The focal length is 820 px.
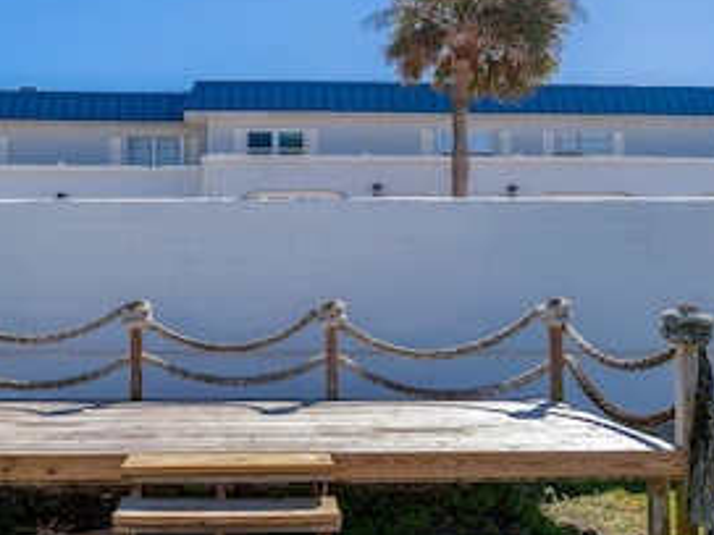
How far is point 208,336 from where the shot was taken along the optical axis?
793 centimetres

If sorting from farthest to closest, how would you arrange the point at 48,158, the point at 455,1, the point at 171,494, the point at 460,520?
the point at 48,158 > the point at 455,1 > the point at 460,520 > the point at 171,494

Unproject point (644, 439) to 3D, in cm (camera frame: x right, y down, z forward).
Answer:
(182, 111, 560)

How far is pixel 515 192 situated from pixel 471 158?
1.10m

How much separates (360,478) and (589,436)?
1629 millimetres

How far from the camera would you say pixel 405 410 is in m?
6.57

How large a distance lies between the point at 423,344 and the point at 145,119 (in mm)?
13033

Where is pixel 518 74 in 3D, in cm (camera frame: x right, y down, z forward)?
(297, -367, 1611)

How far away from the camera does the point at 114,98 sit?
19.5 m

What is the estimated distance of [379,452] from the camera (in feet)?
16.5

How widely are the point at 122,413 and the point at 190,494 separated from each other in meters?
1.81

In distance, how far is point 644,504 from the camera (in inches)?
244

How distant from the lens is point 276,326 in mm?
8003

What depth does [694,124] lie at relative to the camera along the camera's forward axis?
20259 millimetres

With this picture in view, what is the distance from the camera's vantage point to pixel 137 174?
52.6 feet

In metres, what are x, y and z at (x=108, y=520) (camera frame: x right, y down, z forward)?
(-1.68, 1.71, 5.32)

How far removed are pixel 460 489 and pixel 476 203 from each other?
3.13m

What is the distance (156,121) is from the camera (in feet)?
62.6

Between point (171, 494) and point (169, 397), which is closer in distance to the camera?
point (171, 494)

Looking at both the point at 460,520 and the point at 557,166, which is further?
the point at 557,166

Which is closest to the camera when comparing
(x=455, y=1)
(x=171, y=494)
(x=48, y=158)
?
(x=171, y=494)

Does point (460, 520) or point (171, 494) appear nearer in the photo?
point (171, 494)

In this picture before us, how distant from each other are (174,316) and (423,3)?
33.4 feet
